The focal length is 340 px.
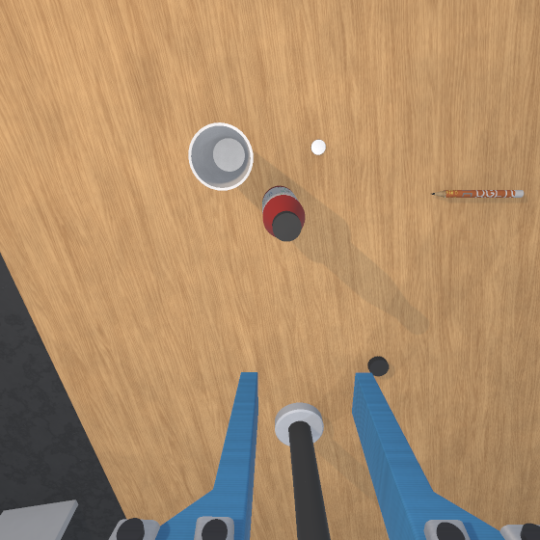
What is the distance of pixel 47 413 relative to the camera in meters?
1.62

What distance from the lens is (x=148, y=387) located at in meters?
0.60

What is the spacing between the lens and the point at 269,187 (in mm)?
491

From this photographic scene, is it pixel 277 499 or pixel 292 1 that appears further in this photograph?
pixel 277 499

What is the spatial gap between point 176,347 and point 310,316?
0.765 ft

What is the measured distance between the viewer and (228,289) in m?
0.54

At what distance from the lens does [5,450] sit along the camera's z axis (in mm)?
1694

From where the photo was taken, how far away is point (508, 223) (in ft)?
1.70

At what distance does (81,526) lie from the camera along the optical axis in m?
1.90

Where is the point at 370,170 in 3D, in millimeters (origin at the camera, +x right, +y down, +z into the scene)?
(144, -143, 486)

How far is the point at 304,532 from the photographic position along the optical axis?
414 millimetres

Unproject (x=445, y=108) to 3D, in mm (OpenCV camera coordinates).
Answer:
(238, -219, 461)

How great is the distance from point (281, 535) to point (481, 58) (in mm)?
948

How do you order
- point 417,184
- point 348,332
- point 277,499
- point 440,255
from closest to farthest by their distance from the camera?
point 417,184, point 440,255, point 348,332, point 277,499

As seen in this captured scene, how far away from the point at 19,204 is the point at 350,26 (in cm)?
51.1

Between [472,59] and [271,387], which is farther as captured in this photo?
[271,387]

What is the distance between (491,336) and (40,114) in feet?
2.52
